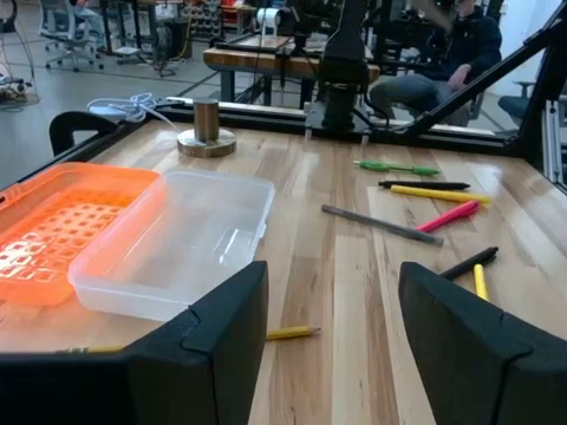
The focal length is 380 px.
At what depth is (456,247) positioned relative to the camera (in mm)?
424

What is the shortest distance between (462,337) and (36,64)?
19.289 feet

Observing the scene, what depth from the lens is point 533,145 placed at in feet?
2.247

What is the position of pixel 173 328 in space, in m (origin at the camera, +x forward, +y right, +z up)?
(0.067, -0.019, -0.020)

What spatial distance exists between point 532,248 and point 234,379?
468 mm

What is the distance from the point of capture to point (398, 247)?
1.374 feet

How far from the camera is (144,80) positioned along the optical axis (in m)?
4.536

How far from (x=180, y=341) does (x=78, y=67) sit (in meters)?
5.821

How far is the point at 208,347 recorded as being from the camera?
0.201ft

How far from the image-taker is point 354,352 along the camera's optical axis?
289mm

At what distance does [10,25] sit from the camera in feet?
14.391

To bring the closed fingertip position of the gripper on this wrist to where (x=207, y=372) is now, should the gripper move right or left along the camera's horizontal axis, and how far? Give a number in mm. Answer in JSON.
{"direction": "left", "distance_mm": 28}

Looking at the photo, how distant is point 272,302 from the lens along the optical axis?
13.12 inches

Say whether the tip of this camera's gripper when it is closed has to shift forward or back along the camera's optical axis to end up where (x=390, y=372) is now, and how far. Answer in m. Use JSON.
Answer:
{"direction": "forward", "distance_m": 0.165}

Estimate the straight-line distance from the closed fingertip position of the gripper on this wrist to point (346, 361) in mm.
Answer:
197

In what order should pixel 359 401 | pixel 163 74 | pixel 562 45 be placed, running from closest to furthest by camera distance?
pixel 359 401 < pixel 562 45 < pixel 163 74

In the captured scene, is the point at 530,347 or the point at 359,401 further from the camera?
the point at 359,401

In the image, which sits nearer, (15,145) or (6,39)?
(15,145)

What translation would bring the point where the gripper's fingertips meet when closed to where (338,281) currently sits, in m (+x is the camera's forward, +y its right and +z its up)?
(0.253, 0.036, -0.046)

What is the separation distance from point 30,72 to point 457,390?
17.960ft

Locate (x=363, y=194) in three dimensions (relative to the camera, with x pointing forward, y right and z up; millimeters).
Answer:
(532, 112, 25)

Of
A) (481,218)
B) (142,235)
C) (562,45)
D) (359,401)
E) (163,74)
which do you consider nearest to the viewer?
(359,401)

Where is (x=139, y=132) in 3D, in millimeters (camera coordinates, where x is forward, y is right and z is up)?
(698, -255, 142)

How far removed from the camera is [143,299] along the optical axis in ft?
0.964

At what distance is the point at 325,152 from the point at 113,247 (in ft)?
1.339

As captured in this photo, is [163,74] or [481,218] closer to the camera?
[481,218]
